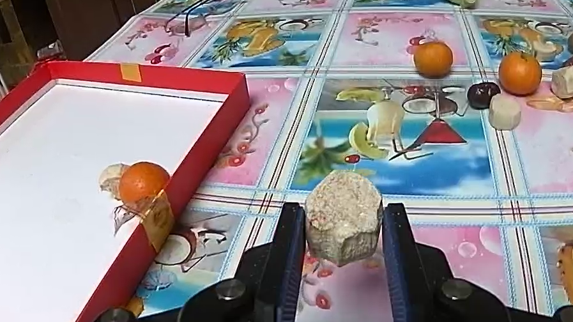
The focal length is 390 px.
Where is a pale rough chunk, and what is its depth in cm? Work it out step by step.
Pixel: (345, 204)
Opposite edges: (343, 170), (343, 264)
Apparent size = 264 - 170 = 94 px
Actual size ≈ 3.0 cm
Distance = focal length * actual size / apparent size = 390 * 3.0 / 94 = 12.4 cm
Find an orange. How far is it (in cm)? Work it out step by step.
Pixel: (434, 59)
Opposite edges: (413, 59), (452, 59)
Apparent size = 452 - 413 = 39 px
Actual size ≈ 3.2 cm
Distance = focal length * actual size / apparent size = 390 * 3.2 / 39 = 32.0 cm
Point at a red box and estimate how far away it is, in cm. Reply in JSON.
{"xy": [26, 273], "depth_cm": 16.8}
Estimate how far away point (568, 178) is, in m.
0.216
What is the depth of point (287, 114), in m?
0.298
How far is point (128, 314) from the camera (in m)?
0.066
